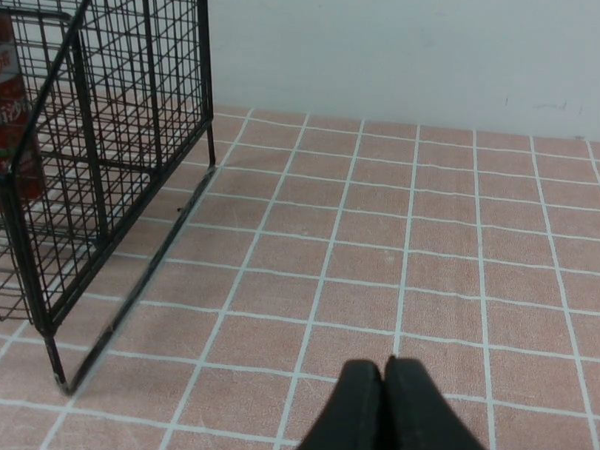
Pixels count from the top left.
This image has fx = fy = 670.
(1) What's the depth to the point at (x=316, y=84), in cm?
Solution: 64.0 cm
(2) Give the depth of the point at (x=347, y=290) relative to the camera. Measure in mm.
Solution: 414 mm
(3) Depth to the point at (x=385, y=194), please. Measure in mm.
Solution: 514 mm
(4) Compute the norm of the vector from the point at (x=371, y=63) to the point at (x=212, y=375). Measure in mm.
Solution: 369 mm
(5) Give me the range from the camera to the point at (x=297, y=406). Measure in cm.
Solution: 33.6 cm
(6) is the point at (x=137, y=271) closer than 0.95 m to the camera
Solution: yes
